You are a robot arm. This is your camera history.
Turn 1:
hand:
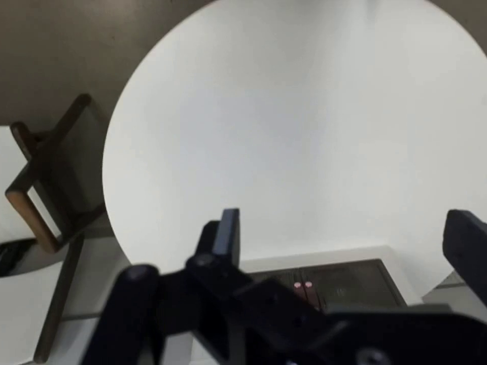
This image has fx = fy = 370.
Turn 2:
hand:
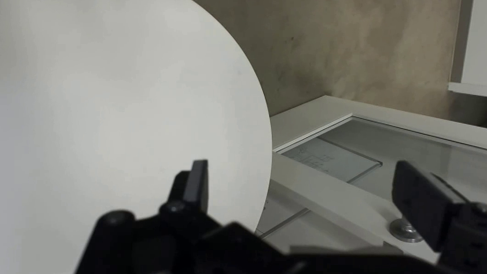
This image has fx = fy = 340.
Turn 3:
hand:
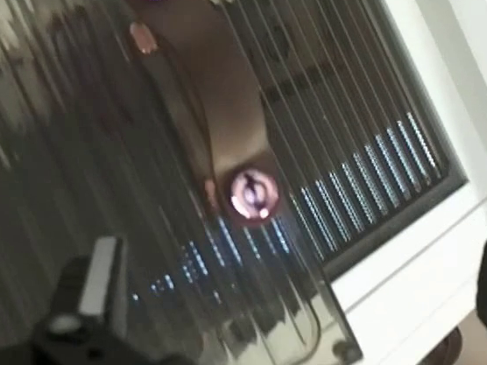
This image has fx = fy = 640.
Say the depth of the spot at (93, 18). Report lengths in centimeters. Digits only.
29.4
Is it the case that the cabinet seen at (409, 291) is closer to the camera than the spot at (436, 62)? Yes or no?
yes
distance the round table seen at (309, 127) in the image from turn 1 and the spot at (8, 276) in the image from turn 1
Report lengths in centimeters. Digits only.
117.1
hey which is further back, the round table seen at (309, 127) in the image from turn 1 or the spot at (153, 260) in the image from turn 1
spot at (153, 260) in the image from turn 1
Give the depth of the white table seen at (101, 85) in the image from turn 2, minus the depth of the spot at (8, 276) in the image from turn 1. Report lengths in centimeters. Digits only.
-69.6
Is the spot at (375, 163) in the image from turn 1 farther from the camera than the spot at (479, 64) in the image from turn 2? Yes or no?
no
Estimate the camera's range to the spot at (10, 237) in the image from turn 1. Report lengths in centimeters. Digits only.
140.1
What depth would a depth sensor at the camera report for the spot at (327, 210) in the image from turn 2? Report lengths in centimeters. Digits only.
110.0
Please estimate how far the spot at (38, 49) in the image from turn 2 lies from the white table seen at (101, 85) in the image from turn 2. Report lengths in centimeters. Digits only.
11.6
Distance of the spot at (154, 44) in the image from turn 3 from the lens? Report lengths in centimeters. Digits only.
30.8
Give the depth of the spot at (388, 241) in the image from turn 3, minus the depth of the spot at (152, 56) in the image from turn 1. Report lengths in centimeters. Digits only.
-38.0
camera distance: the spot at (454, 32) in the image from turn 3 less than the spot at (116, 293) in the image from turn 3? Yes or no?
no
